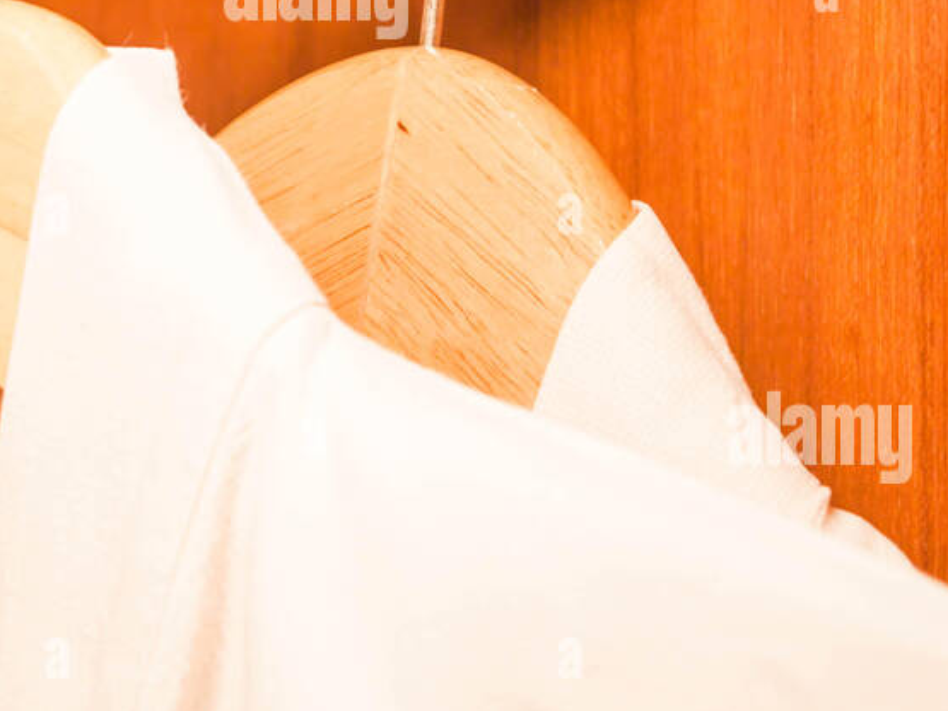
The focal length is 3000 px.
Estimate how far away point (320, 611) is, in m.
0.421
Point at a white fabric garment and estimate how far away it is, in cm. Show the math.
Pixel: (678, 387)
Endpoints: (581, 284), (895, 559)
Size in pixels = √((895 − 581)² + (559 − 284)²) = 417 px
True size ≈ 7.0 cm
Distance from the camera = focal length × true size / size in pixels = 3000 × 7.0 / 417 = 50.4 cm
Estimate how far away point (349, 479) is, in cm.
42.5
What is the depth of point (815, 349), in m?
0.583
